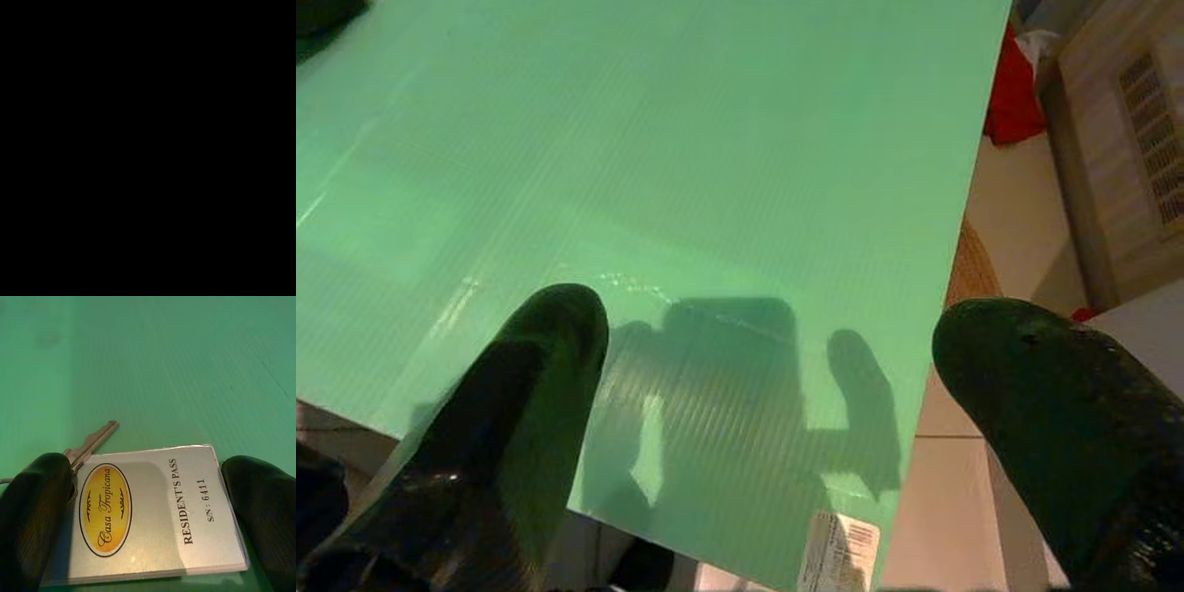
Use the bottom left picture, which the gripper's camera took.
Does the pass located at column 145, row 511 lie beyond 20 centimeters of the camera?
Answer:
no
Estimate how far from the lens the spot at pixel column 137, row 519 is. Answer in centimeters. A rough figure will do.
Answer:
That's 9 centimeters.
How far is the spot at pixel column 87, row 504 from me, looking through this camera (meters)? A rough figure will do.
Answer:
0.10 meters, roughly.
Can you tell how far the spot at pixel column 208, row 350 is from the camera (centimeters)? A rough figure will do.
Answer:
16 centimeters from the camera.
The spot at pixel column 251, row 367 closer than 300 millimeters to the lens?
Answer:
yes
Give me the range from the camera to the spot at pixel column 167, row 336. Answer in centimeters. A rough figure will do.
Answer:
17 centimeters or so.
